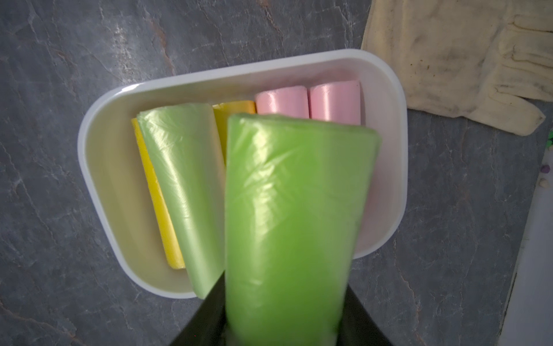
The vector from the surface at 178,292 to the white storage box located at 98,168 has a length of 0.113 m.
Along the camera's viewing axis, the white storage box located at 98,168 is 0.142 m out.
The distance of the surface at 209,11 from the surface at 376,36 is about 0.162 m.
From the look of it, the surface at 178,292 is 0.168 m from the camera.
Seen from the camera, the surface at 209,11 lies at a depth of 0.178 m.
A straight line from the surface at 326,82 to the surface at 294,14 would be 0.082 m long.
Looking through the camera, the surface at 294,14 is about 0.186 m away.
Measured point to point, the surface at 277,45 and the surface at 371,305 are 0.334 m apart.
